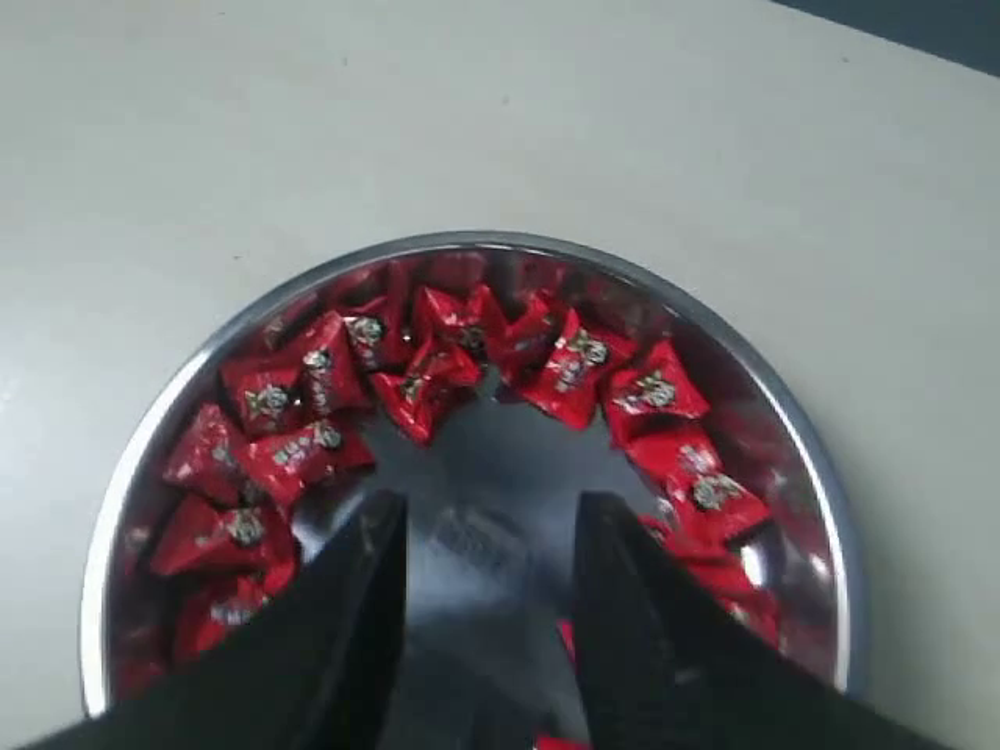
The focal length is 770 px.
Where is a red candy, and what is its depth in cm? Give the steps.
Position in the image: (585, 355)
Edge pixels: (548, 413), (600, 330)
Span in pixels = sqrt((600 - 548)^2 + (413 - 330)^2) = 98 px
True span ≈ 3.8 cm
Distance from the camera = focal length * true span / span in pixels = 770 * 3.8 / 98 = 29.9 cm
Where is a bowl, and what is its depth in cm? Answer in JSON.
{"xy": [497, 480], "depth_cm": 28.3}
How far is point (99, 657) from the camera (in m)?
0.221
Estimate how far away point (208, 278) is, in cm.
33.9
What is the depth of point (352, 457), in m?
0.284
